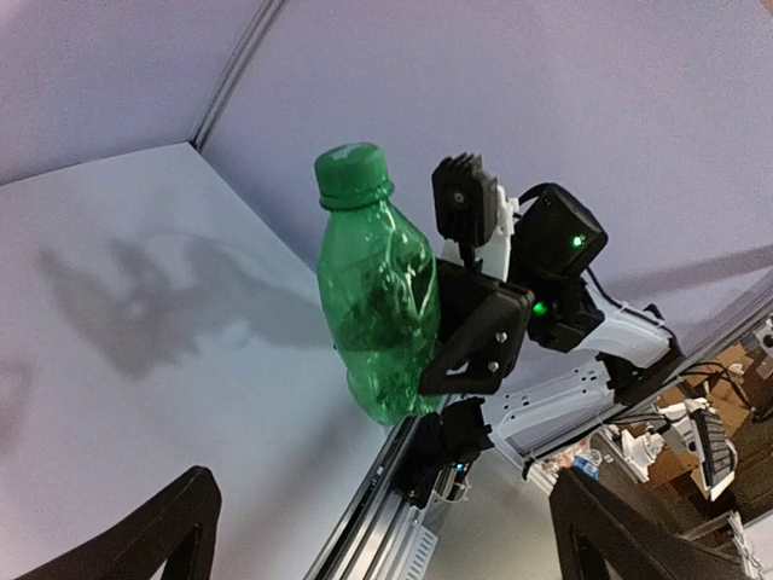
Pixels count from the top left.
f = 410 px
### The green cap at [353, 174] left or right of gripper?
left

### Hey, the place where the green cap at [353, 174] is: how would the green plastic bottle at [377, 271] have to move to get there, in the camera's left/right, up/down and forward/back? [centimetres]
0.9 left, 3.7 up and 1.6 back

